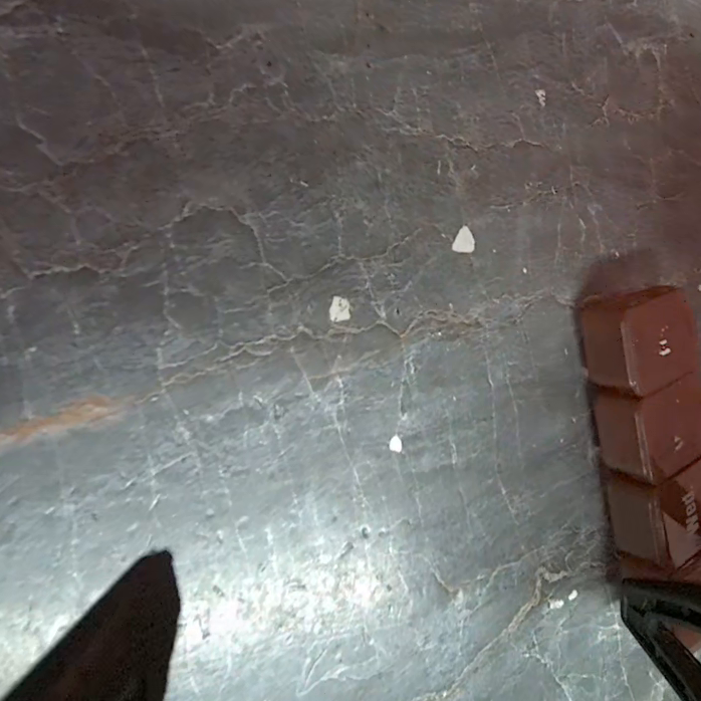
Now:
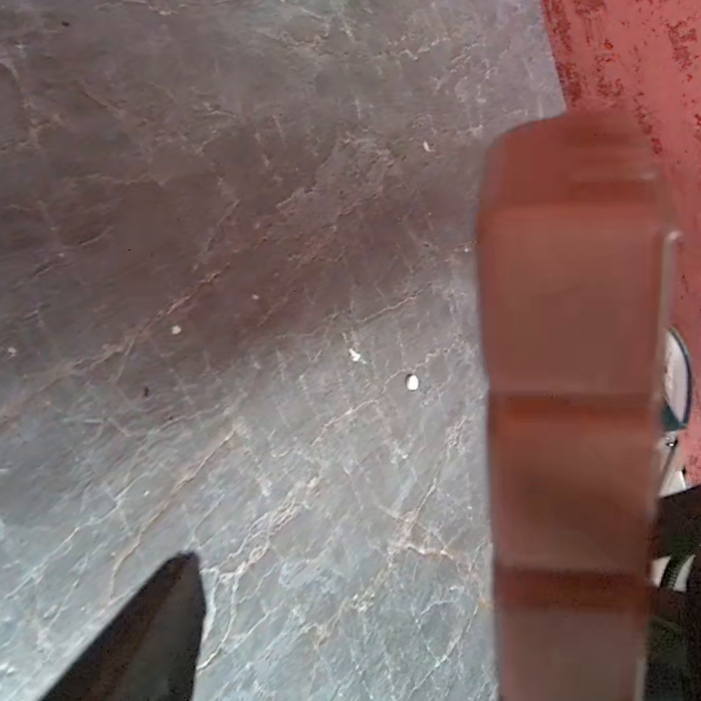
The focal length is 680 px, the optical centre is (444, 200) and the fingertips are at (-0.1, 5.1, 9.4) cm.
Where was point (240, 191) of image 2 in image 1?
out of view
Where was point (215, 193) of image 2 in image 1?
out of view
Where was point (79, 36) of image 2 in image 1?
[696, 46]
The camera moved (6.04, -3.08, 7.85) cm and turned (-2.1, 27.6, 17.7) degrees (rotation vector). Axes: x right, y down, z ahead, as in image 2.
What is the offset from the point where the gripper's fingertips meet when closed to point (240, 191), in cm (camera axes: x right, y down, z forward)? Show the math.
Match in image 1: out of view, so can't triangulate
Estimated depth ≈ 27.5 cm
Right of the camera = (x - centre x) × depth / focal length = (240 - 444) × 27.5 / 680 = -8.2 cm
Down from the camera = (y - centre y) × depth / focal length = (191 - 200) × 27.5 / 680 = -0.4 cm
Offset = (right, down, depth) - fingertips = (-8.2, -0.4, 27.5) - (-0.1, 5.1, 9.4) = (-8.1, -5.5, 18.1) cm
Between the fingers? no
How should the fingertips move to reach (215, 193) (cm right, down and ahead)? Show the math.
Match in image 1: out of view, so can't triangulate
Estimated depth ≈ 26.3 cm
Right of the camera = (x - centre x) × depth / focal length = (215 - 444) × 26.3 / 680 = -8.9 cm
Down from the camera = (y - centre y) × depth / focal length = (193 - 200) × 26.3 / 680 = -0.3 cm
Offset = (right, down, depth) - fingertips = (-8.9, -0.3, 26.3) - (-0.1, 5.1, 9.4) = (-8.8, -5.4, 16.9) cm
Between the fingers? no
